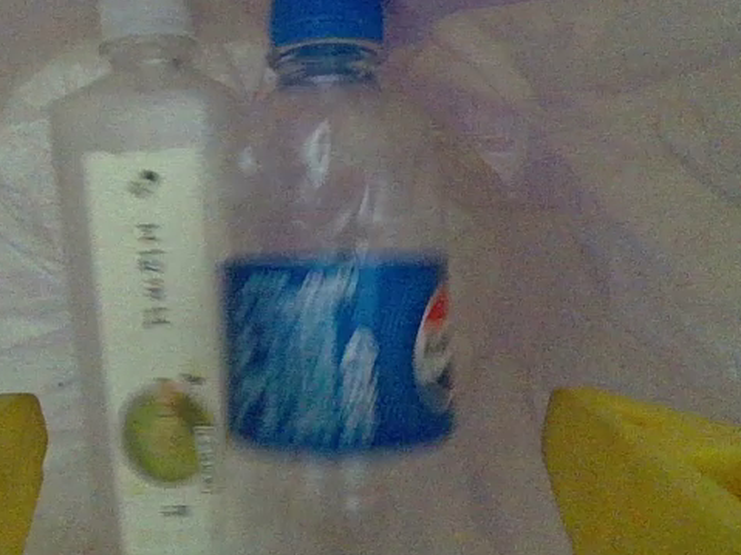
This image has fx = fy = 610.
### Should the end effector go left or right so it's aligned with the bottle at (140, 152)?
left

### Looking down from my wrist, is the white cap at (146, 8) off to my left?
yep

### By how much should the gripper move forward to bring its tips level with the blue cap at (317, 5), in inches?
~3.3in

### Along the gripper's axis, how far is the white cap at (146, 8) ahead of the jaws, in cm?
~11.6cm

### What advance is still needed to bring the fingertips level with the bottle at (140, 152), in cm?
~9.5cm

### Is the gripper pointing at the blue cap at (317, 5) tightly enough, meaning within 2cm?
nope

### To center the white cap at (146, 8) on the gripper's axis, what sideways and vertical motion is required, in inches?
left: 1.7in / up: 1.8in

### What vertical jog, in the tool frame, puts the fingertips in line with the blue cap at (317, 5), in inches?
up: 2.0in

